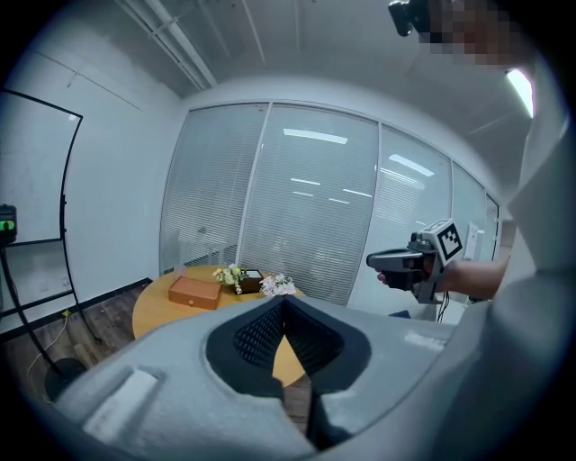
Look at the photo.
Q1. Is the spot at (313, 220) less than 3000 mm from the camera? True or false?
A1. True

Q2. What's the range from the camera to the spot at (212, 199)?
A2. 1265 mm

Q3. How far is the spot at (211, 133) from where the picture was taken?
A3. 1227 mm

